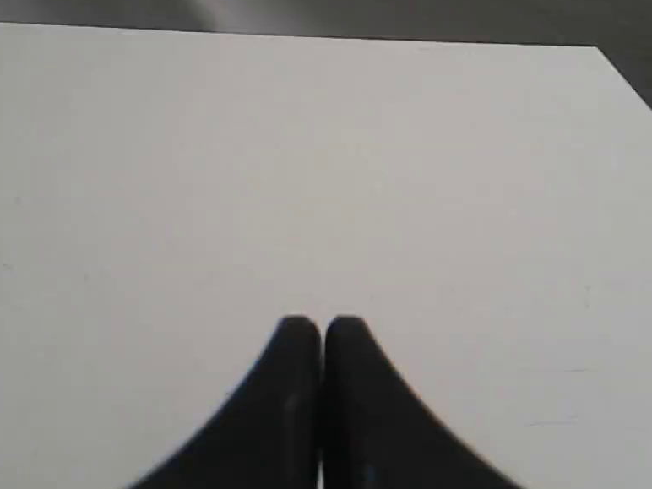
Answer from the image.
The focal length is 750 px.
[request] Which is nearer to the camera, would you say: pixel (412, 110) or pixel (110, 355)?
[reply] Pixel (110, 355)
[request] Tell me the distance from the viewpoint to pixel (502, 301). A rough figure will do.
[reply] About 409 mm
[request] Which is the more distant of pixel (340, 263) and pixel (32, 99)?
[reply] Pixel (32, 99)
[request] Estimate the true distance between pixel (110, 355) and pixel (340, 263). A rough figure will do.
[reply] About 136 mm
